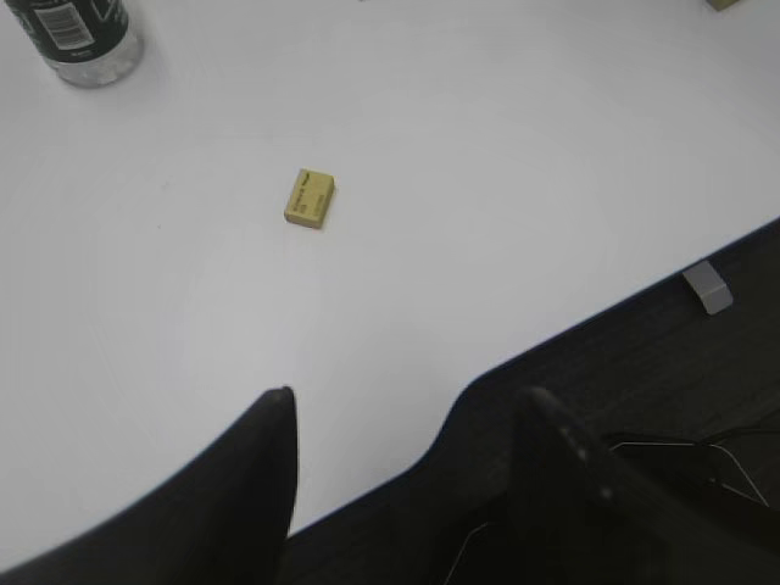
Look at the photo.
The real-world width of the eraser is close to 23 mm.
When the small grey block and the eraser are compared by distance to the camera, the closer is the eraser.
